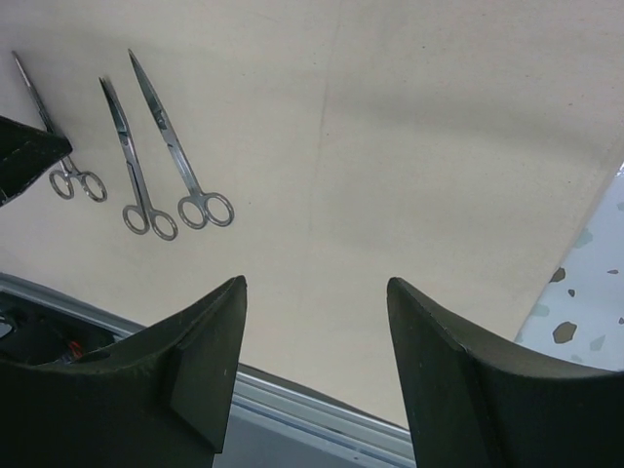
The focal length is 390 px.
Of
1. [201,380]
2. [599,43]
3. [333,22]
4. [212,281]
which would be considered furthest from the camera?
[212,281]

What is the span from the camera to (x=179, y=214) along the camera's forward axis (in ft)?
1.035

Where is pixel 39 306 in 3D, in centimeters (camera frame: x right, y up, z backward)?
(-36.3, -8.6, -49.1)

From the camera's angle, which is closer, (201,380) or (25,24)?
(201,380)

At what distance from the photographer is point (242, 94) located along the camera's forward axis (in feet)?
0.788

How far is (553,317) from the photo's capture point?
0.249 meters

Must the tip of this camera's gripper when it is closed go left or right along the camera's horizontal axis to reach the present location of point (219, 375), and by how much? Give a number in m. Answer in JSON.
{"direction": "left", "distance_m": 0.027}

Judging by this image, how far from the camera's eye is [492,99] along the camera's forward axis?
0.192m

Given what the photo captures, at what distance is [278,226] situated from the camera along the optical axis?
0.287m

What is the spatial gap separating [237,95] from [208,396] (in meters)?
0.196

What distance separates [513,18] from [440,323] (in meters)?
0.155

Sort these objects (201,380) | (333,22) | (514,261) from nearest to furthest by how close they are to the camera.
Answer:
(201,380) → (333,22) → (514,261)

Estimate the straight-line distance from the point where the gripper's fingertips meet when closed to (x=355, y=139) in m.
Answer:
0.114

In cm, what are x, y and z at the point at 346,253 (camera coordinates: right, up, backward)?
(1.9, -1.0, -27.7)

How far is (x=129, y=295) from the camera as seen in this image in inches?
16.21

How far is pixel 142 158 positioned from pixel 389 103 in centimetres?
19.8

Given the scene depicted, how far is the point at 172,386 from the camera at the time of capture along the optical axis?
0.075m

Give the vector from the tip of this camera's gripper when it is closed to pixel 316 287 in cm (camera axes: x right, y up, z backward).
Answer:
(-0.1, -1.9, -15.6)

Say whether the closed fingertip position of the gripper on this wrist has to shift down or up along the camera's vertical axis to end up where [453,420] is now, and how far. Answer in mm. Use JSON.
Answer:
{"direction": "down", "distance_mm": 18}

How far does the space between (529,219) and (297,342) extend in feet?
0.719

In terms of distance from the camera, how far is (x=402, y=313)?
12.3 centimetres

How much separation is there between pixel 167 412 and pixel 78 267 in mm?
419

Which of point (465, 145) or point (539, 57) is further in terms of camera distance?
point (465, 145)

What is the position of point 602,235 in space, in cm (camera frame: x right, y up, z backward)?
(15.7, 0.3, -21.1)

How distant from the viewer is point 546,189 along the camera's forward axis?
0.206m

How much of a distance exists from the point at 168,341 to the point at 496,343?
2.83 inches

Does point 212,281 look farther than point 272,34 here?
Yes
